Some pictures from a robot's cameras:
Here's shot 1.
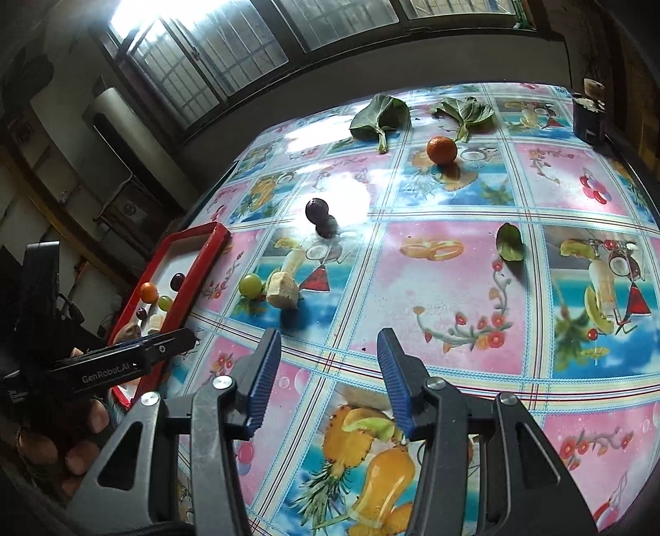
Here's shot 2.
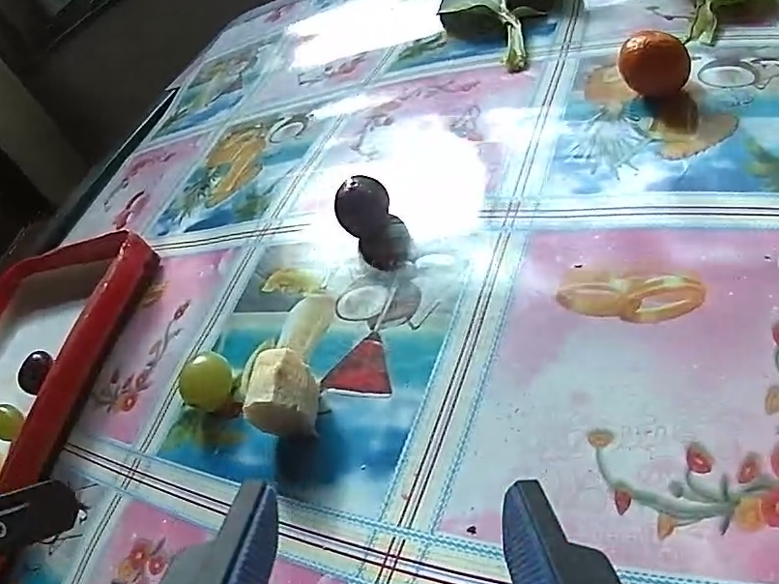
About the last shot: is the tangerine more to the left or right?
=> right
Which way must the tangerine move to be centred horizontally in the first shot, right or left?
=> left
